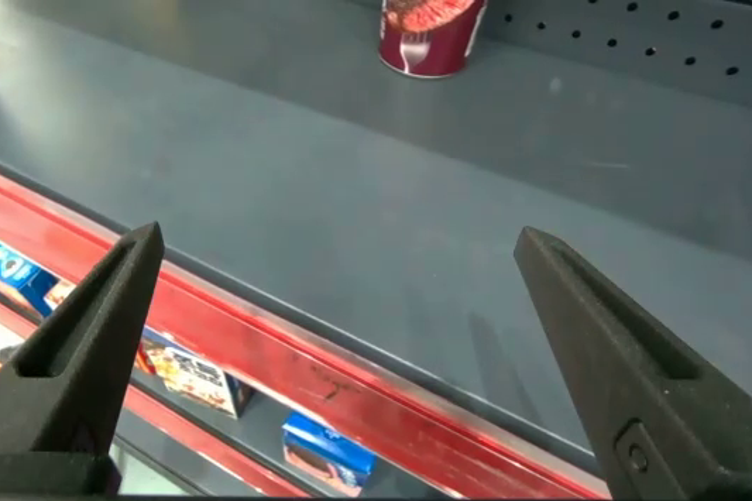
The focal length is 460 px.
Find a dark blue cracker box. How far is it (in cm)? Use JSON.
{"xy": [319, 450], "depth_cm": 47.9}
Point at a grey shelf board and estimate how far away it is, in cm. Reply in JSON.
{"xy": [342, 182], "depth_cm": 29.9}
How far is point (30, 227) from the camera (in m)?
0.300
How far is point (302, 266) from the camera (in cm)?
25.7
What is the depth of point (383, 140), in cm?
32.6
